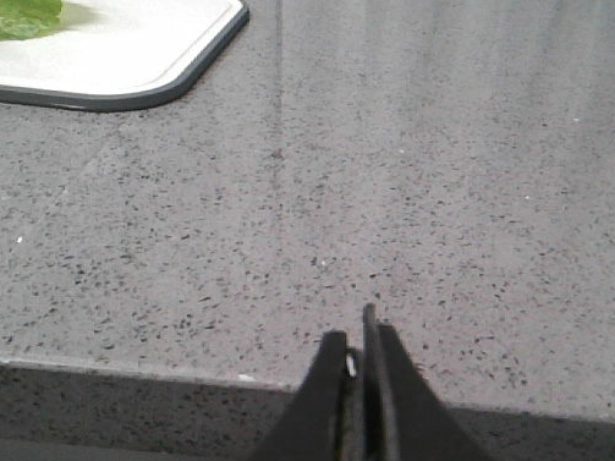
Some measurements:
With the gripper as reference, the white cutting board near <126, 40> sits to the left.
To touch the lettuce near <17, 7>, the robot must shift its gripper nine inches left, two inches up and thirteen inches forward.
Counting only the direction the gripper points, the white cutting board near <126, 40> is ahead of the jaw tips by thirteen inches.
